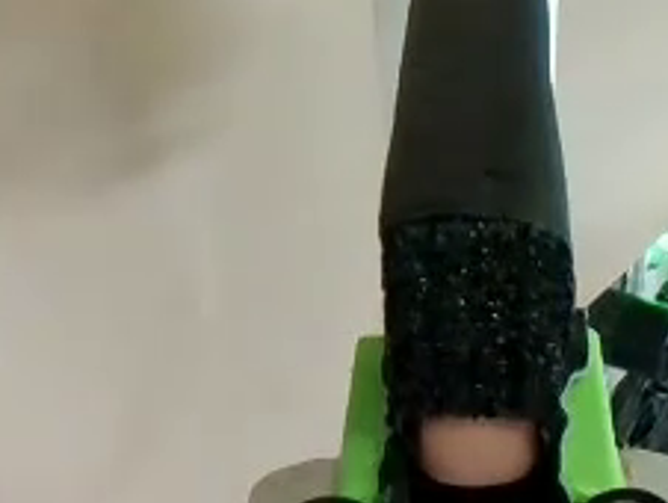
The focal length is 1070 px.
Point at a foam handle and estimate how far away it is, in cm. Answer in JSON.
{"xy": [471, 131], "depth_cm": 11.3}
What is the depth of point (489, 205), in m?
0.104
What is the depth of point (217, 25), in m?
0.318
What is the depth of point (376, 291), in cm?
42.9
